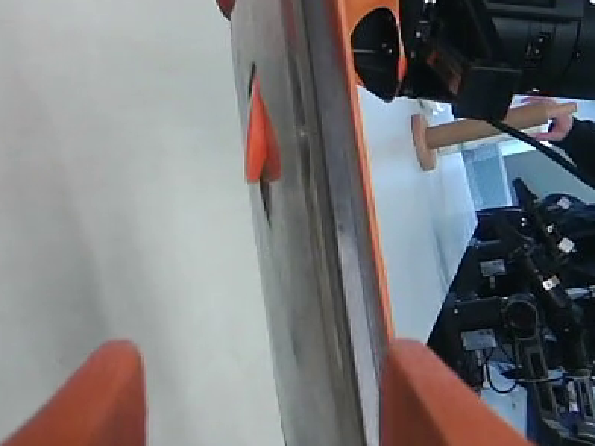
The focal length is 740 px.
From the viewpoint of this photo, the spot at 577,398 is 1662 mm away.
The camera is separated from the spot at 377,290 by 138 mm.
The spot at 457,284 lies at roughly 1858 mm from the camera.
